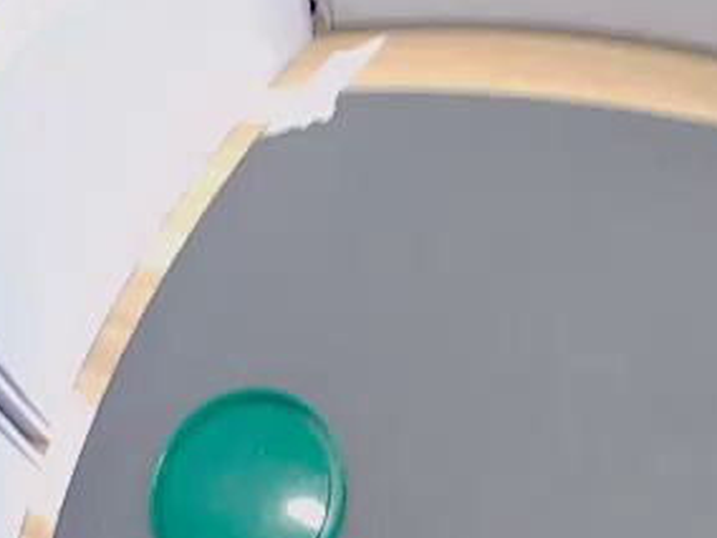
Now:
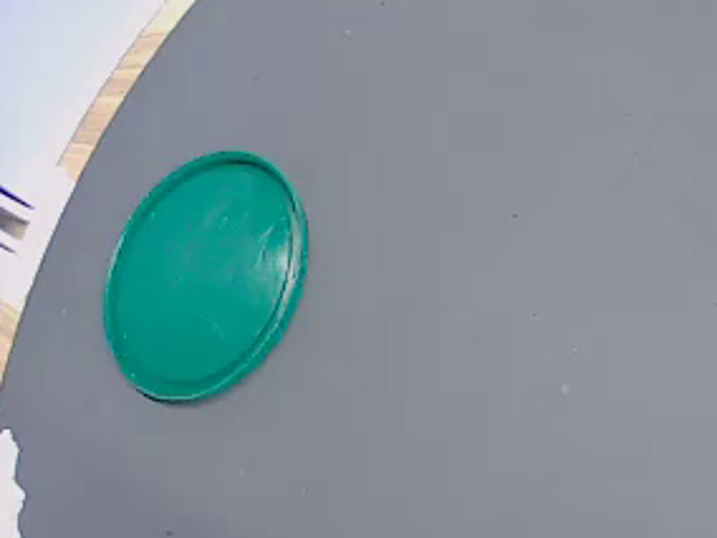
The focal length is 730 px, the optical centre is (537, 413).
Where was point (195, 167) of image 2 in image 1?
[223, 402]
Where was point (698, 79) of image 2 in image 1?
[647, 289]
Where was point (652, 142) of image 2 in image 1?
[620, 350]
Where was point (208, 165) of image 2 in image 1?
[235, 401]
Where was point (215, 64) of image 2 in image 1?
[222, 307]
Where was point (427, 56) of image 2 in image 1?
[419, 300]
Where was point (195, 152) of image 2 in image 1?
[220, 390]
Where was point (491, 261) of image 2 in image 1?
[506, 467]
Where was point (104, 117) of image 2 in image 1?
[116, 348]
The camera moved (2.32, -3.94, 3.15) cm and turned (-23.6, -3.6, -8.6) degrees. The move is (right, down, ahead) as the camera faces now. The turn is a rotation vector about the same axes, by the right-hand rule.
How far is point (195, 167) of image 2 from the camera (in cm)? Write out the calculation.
Match in image 1: (223, 402)
Lens distortion: too large to triangulate
Estimated depth ≈ 20.8 cm
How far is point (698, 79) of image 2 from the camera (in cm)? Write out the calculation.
Match in image 1: (647, 289)
Lens distortion: too large to triangulate
Estimated depth ≈ 20.8 cm
